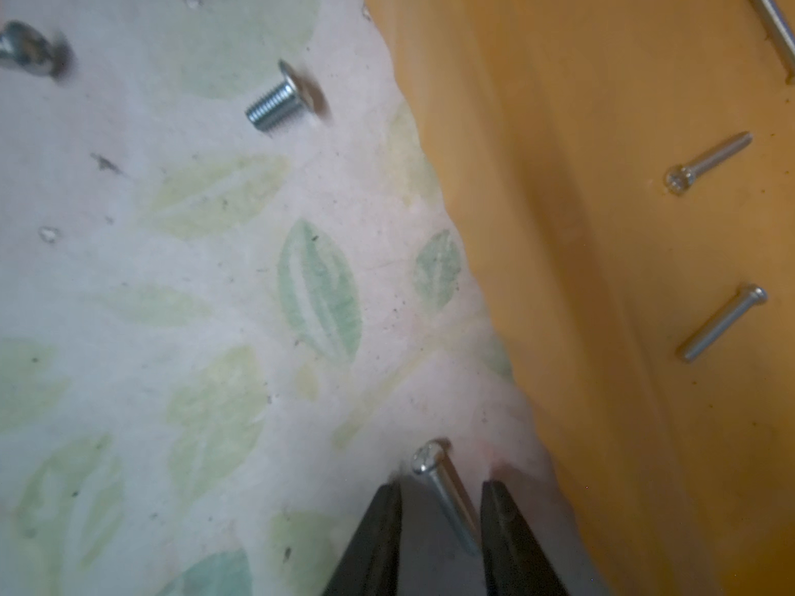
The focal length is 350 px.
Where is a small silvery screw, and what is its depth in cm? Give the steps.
Pixel: (289, 98)
Edges: (253, 124), (302, 81)
Apparent size = sqrt((302 - 253)^2 + (124 - 81)^2) = 65 px
Actual size ≈ 1.6 cm
Distance = focal length * actual size / apparent size = 350 * 1.6 / 65 = 8.6 cm
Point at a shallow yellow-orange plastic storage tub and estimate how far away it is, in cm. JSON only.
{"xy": [736, 464], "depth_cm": 11.9}
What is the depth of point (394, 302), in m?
0.100
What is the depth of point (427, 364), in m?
0.102
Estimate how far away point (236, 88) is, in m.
0.090
